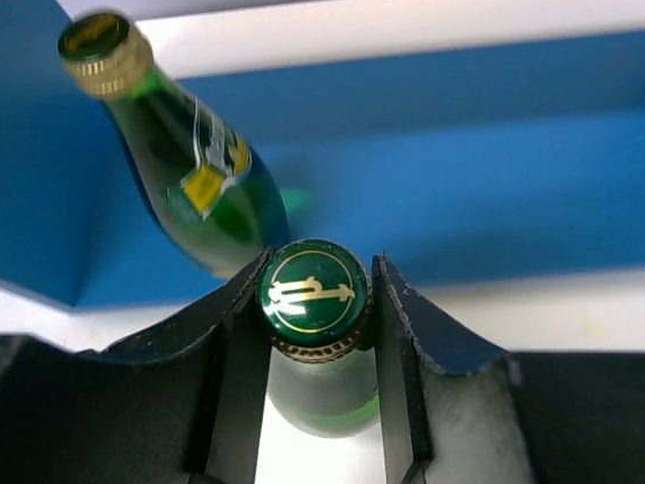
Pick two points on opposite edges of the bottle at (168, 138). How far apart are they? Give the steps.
True span ≈ 4.3 cm
Edges: (128, 164), (212, 111)
Span in the image = √((212 - 128)² + (164 - 111)²) = 99 px
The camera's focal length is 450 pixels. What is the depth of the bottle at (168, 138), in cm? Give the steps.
Distance from the camera = focal length · true span / span in the image = 450 · 4.3 / 99 = 19.5 cm
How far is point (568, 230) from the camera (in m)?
0.300
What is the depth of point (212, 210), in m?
0.214
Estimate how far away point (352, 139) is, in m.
0.348
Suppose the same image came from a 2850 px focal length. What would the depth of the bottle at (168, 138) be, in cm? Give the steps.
Distance from the camera = focal length · true span / span in the image = 2850 · 4.3 / 99 = 123.8 cm
